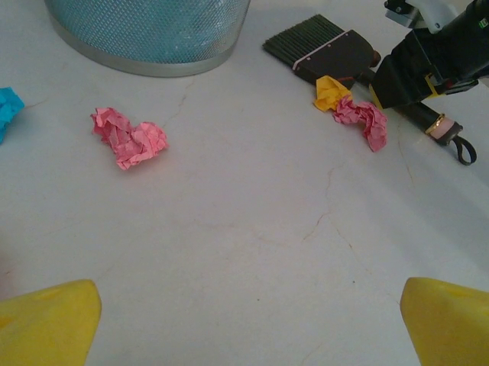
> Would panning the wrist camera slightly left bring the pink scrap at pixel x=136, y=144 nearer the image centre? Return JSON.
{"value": "yes"}
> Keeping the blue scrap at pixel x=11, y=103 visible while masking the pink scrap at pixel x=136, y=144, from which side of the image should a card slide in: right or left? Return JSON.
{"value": "right"}
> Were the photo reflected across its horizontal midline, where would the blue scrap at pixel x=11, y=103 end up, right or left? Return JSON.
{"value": "left"}
